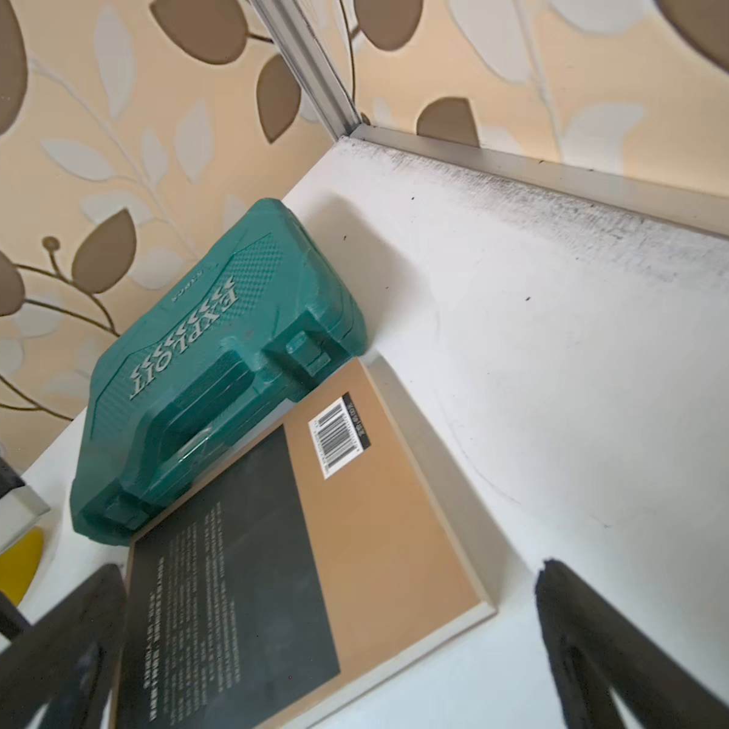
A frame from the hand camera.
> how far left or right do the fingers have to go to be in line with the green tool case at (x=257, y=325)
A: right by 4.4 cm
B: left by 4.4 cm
B
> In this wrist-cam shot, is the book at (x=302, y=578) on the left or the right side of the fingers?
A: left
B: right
A
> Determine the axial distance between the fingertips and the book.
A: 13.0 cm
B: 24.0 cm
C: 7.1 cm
C
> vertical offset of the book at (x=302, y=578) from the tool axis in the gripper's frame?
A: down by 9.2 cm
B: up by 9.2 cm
A
